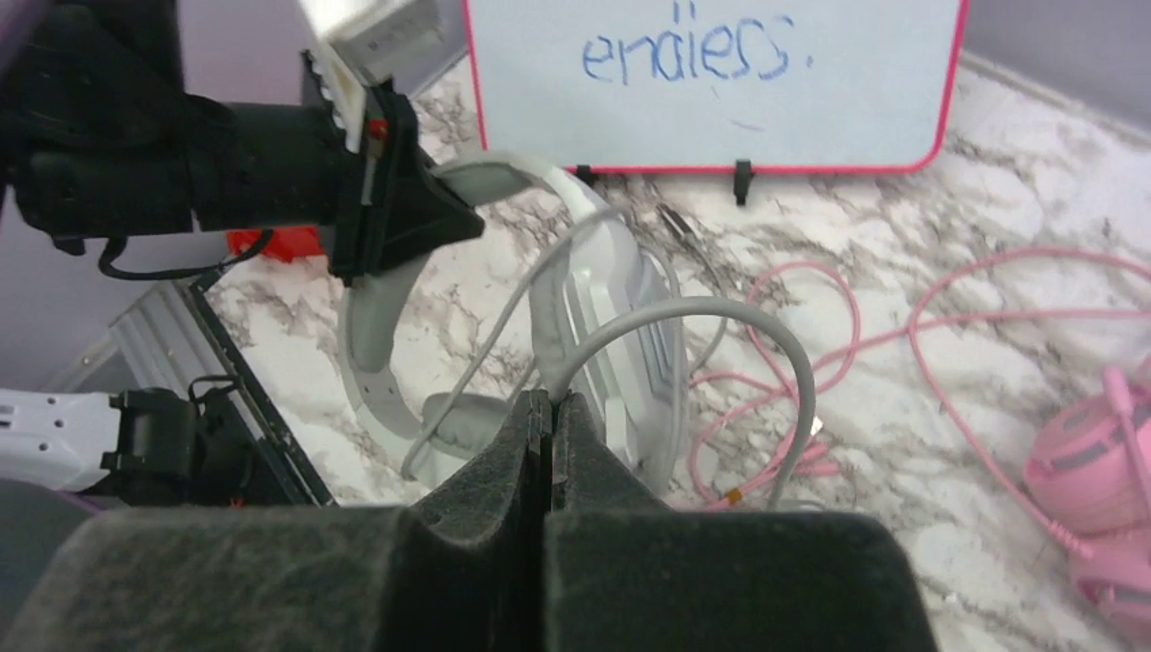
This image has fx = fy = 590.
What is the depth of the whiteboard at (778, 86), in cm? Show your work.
Physical span ≈ 41.7 cm
Edges: (475, 86), (950, 86)
Span in pixels = 950 − 475 = 475 px
Distance = focal length × physical span ÷ span in pixels = 590 × 41.7 ÷ 475 = 51.8 cm
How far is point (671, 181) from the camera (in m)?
0.583
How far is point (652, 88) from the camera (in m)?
0.531
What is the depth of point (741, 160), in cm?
52.7
